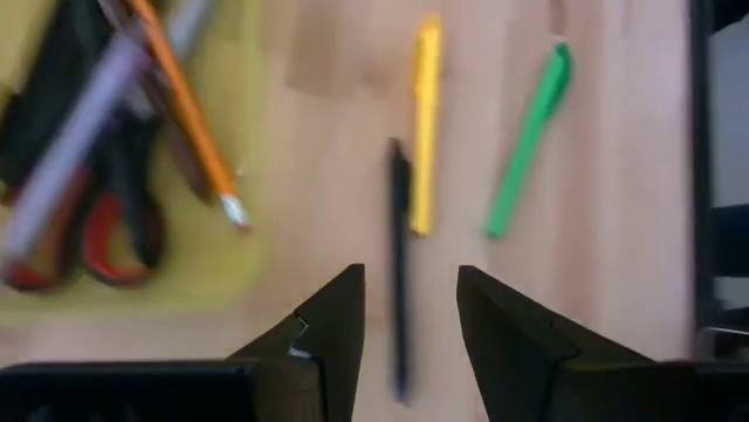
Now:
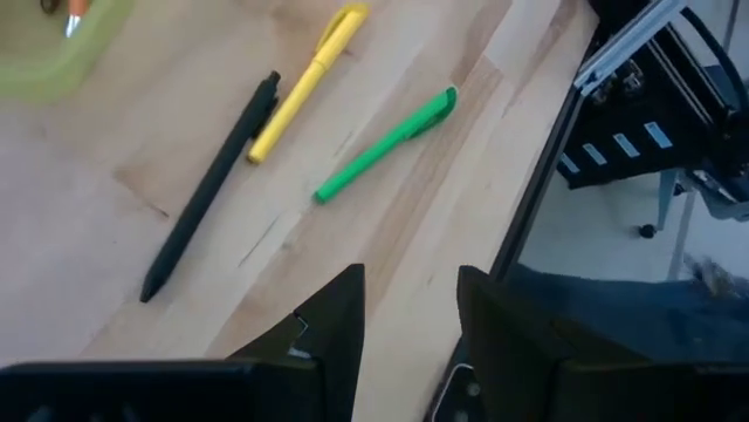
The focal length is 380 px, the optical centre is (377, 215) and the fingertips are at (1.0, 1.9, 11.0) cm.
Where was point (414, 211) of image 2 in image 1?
[585, 194]
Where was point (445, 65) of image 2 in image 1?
[539, 23]
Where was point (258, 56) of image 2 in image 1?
[371, 132]
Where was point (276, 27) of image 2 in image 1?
[371, 92]
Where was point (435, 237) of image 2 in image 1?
[616, 208]
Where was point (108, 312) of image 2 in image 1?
out of view
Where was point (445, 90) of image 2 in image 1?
[555, 51]
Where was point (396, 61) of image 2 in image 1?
[491, 51]
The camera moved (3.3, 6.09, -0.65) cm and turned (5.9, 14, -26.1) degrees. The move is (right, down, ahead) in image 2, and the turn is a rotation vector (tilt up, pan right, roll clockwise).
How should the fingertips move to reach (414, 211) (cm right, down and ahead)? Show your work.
Same point in image 1: (585, 194)
Lens distortion: small
With the camera's turn undone = (585, 194) rotated by (-5.9, -14, 26.1) degrees = (462, 298)
Shift in y = 298 - 211 = 87 px
Pixels from centre = 298 - 215 = 83 px
Depth = (focal length * move down - pixels from centre * move ahead) / shift = (380 * 6.09 - 83 * (-0.65)) / 87 = (2314.2 - (-53.95)) / 87 = 2368.15 / 87 = 27.2 cm
Right of the camera = (x - centre x) * depth / focal length = (414 - 377) * 27.2 / 380 = 2.6 cm
Down from the camera = (y - centre y) * depth / focal length = (211 - 215) * 27.2 / 380 = -0.3 cm
Offset = (right, down, depth) - fingertips = (2.6, -0.3, 27.2) - (1.0, 1.9, 11.0) = (1.6, -2.2, 16.2) cm
Would the fingertips close on that exact spot? no
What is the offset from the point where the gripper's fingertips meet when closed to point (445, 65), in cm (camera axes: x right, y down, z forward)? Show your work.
Same point in image 1: (539, 23)
Lens distortion: small
With the camera's turn undone = (539, 23) rotated by (-5.9, -14, 26.1) degrees = (487, 142)
Shift in y = 142 - 65 = 77 px
Pixels from centre = 142 - 215 = -73 px
Depth = (focal length * move down - pixels from centre * move ahead) / shift = (380 * 6.09 - (-73) * (-0.65)) / 77 = (2314.2 - 47.45) / 77 = 2266.75 / 77 = 29.4 cm
Right of the camera = (x - centre x) * depth / focal length = (445 - 377) * 29.4 / 380 = 5.3 cm
Down from the camera = (y - centre y) * depth / focal length = (65 - 215) * 29.4 / 380 = -11.6 cm
Offset = (right, down, depth) - fingertips = (5.3, -11.6, 29.4) - (1.0, 1.9, 11.0) = (4.3, -13.5, 18.4) cm
Would the fingertips close on that exact spot? no
